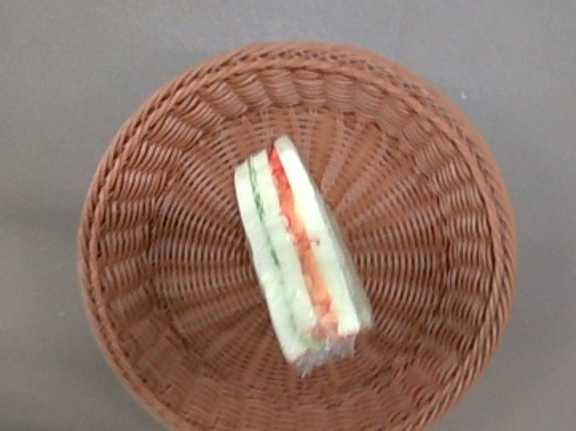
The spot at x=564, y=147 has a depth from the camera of 446 mm.
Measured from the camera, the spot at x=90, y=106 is 456 mm away.
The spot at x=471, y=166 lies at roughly 392 mm from the camera.
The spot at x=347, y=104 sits 423 mm from the camera.
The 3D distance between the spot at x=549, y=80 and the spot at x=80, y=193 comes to 347 mm.
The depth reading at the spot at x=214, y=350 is 467 mm.
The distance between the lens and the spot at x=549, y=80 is 440 mm.
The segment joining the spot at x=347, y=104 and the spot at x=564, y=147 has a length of 162 mm.
